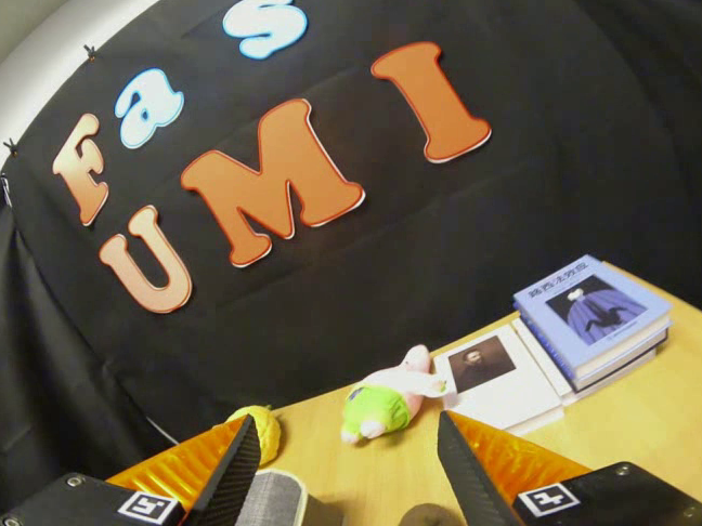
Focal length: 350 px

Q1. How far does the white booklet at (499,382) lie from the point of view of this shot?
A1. 19.2in.

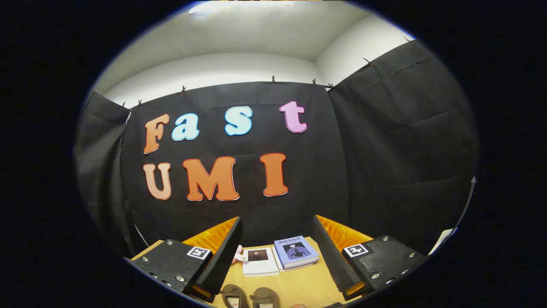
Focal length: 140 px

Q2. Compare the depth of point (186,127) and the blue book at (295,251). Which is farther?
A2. Point (186,127).

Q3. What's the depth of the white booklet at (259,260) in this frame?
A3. 20.2in.

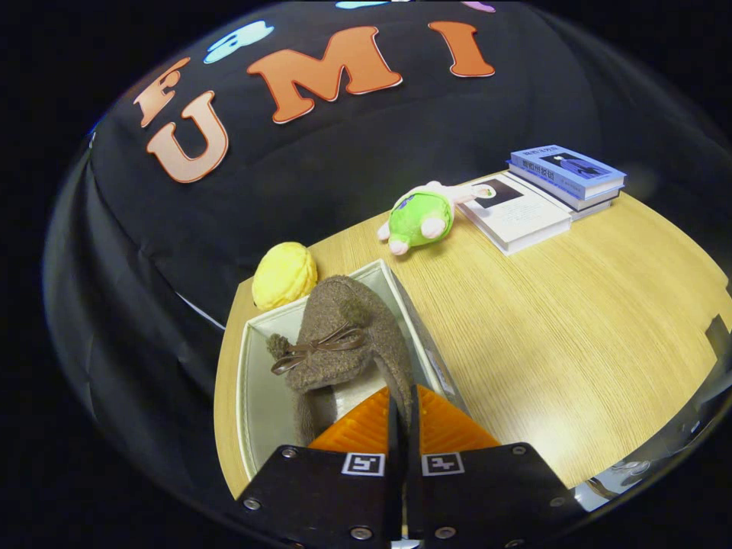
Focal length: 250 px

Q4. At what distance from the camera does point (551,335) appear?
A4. 10.1in.

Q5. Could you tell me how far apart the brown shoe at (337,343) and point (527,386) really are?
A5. 9.7in.

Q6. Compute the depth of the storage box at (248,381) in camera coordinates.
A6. 8.8in.

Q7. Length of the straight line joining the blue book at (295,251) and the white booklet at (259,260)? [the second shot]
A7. 7.8in.

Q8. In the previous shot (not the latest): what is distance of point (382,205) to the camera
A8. 26.4in.

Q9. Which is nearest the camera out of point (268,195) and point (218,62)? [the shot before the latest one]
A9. Point (268,195).

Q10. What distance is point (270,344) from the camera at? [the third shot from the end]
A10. 35.0in.

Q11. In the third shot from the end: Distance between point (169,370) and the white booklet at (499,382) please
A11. 37.6in.

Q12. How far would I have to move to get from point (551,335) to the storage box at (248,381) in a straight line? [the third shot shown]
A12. 14.8in.

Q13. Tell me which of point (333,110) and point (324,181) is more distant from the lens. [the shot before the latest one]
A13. Point (333,110).

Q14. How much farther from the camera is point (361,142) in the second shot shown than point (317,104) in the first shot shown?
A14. 6.9in.

